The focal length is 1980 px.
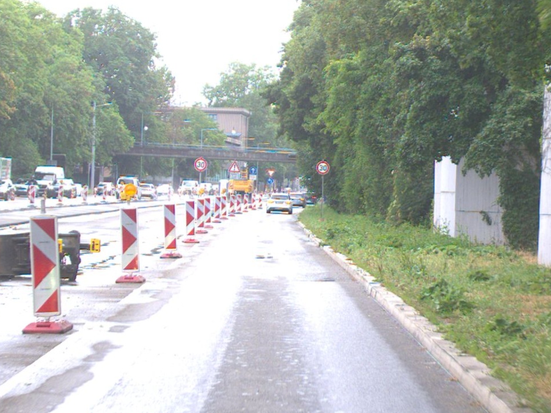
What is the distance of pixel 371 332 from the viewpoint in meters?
21.5

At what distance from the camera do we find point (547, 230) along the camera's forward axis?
151 feet

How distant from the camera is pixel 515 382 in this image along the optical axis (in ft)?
47.3

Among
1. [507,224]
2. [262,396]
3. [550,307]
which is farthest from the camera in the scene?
[507,224]

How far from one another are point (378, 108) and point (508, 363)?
57.9 m

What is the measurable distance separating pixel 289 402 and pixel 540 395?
1.97 metres

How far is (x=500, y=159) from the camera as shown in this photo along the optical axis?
44.9 metres

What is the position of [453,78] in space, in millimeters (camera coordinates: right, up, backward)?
(4185, 3003, -46401)

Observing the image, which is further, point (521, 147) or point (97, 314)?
point (521, 147)

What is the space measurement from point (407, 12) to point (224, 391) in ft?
131

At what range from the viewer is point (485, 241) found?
43572 mm

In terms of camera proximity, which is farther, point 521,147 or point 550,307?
point 521,147

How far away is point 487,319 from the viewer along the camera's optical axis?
21452mm

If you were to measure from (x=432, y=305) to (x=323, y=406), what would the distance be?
1043 cm

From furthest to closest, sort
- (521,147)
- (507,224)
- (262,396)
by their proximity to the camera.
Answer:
(507,224) → (521,147) → (262,396)

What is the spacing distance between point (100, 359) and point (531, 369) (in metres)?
4.62

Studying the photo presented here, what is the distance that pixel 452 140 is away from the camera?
153ft

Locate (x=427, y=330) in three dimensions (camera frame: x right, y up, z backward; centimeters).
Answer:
(164, -133, -2125)

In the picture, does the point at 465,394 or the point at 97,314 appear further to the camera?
the point at 97,314

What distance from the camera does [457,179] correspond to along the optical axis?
5767cm

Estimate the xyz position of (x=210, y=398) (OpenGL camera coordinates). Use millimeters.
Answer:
(-485, -1429, -14812)

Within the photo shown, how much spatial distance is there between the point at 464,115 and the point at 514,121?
1.84 metres

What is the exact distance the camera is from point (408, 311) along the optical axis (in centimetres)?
2469
